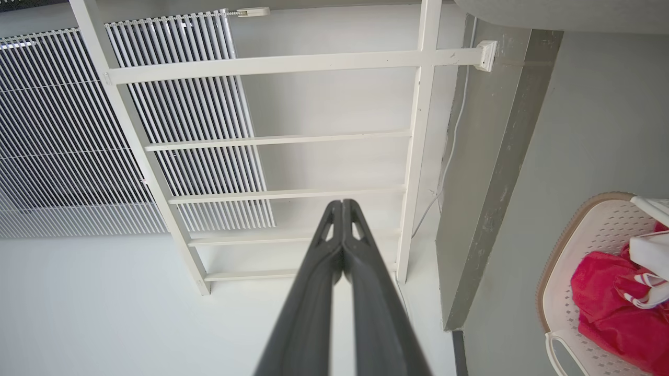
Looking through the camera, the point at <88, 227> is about 116.4 centimeters away.
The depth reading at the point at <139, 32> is 67.5 centimeters.
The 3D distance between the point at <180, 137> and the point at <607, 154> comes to 104.7 centimeters.
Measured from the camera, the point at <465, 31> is 77.9 centimeters away.
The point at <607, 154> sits 42.7 centimeters from the camera.
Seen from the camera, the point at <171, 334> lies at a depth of 104.6 centimeters.
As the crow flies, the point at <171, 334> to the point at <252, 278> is 40.9 centimeters.
